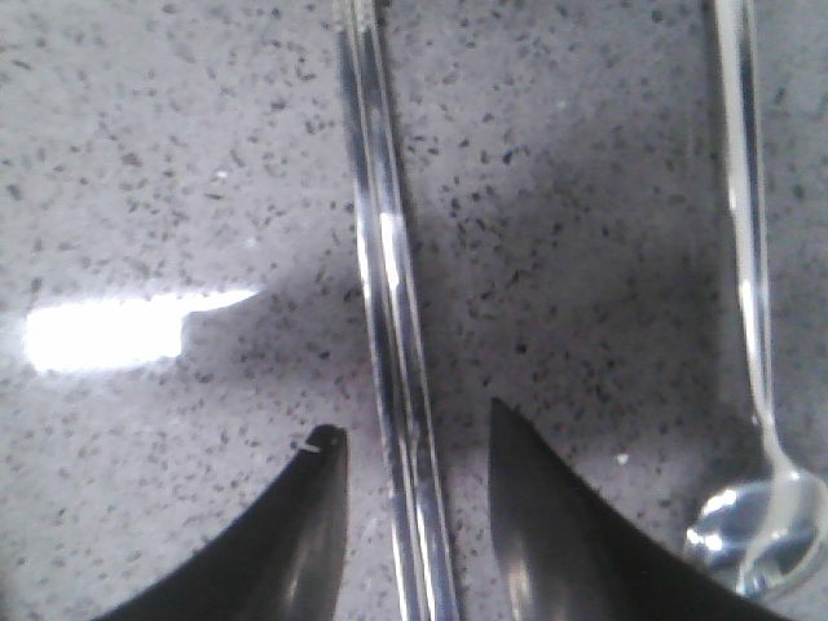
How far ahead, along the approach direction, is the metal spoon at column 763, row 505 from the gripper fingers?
1.1 inches.
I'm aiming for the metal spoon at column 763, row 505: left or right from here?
Right.
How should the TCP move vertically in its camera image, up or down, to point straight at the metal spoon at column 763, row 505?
Down.
